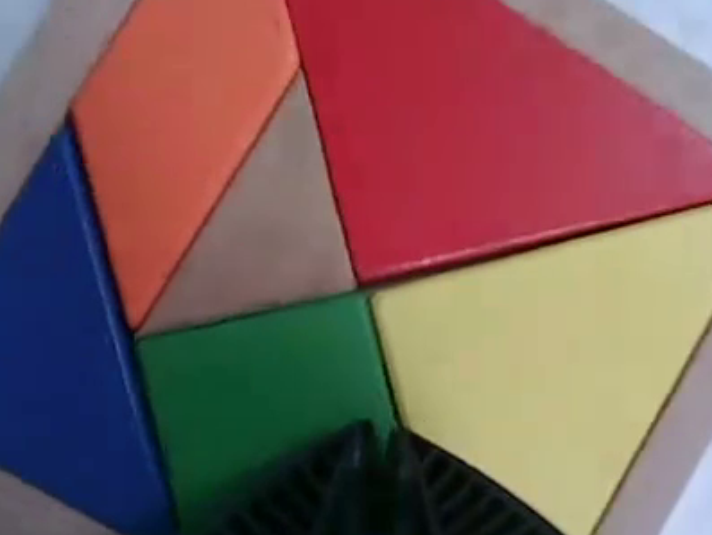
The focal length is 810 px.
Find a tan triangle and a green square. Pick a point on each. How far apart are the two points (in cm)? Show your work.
Tan triangle: at (255, 228), depth ~ 12.6 cm
Green square: at (255, 392), depth ~ 12.5 cm
Offset in the image plane ~ 2.5 cm
Depth offset = 12.6 - 12.5 = 0.1 cm
Distance = sqrt(offset in the image plane**2 + depth offset**2) = sqrt(2.5**2 + 0.1**2) = 2.5 cm
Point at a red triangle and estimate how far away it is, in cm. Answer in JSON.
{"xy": [461, 114], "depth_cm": 12.9}
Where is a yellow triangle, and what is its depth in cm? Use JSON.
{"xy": [567, 354], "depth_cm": 13.1}
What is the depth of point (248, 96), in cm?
12.6
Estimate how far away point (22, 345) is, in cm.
12.3
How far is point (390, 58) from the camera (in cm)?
12.8
